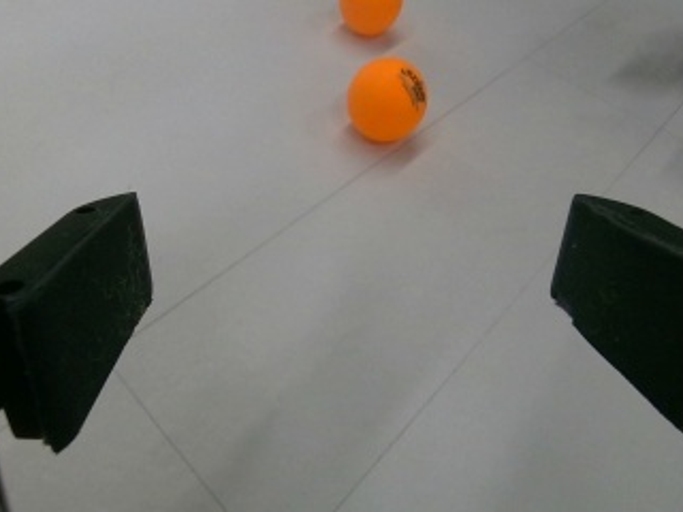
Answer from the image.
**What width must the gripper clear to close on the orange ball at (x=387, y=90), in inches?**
1.4

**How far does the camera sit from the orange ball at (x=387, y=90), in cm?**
21.5

